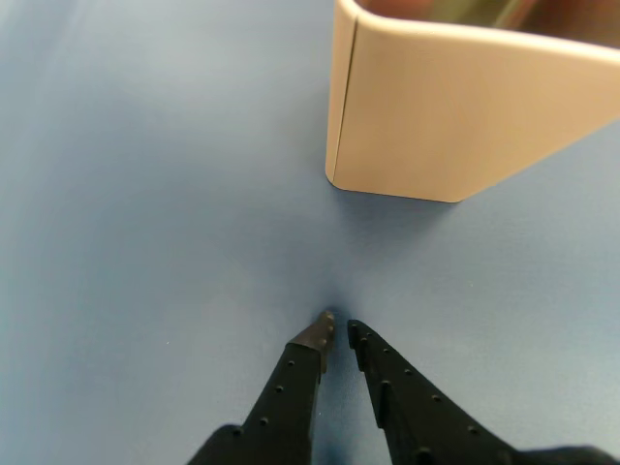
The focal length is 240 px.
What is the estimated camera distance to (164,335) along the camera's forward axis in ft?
0.441

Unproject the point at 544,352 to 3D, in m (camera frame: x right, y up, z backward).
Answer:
(0.138, -0.068, -0.133)

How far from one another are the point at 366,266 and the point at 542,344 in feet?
0.357

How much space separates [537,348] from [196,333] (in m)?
0.194

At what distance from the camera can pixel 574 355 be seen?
133mm

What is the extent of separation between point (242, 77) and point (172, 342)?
161 mm

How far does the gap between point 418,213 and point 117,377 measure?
195mm

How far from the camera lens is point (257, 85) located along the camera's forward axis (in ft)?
0.476

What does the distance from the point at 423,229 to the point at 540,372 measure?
105 mm

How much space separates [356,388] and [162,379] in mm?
108

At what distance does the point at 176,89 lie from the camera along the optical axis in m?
0.145

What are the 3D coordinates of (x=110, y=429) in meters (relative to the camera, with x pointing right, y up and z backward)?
(-0.109, -0.112, -0.132)

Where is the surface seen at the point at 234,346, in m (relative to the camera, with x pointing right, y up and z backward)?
(-0.038, -0.064, -0.135)

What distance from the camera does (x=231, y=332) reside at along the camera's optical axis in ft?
0.443

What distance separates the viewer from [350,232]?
13.8 centimetres

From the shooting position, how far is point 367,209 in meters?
0.138

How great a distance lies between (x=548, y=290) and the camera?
13.4cm

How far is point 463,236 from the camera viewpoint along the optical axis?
5.36 inches
